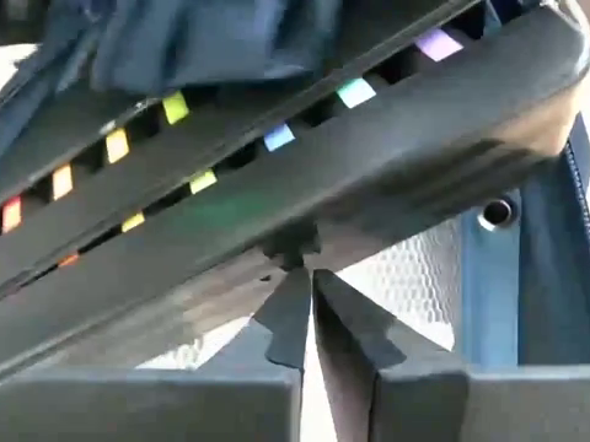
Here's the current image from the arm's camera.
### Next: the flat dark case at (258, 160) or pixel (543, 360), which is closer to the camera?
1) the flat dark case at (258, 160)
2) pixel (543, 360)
1) the flat dark case at (258, 160)

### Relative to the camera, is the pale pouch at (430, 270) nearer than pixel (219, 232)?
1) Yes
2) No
2) No

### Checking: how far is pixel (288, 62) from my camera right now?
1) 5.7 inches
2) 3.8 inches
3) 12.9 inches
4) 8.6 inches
2) 3.8 inches

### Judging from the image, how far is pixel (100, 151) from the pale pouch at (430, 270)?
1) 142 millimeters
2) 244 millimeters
1) 142 millimeters

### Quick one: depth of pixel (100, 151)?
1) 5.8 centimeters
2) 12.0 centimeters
2) 12.0 centimeters

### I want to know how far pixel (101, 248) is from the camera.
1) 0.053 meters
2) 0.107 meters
2) 0.107 meters

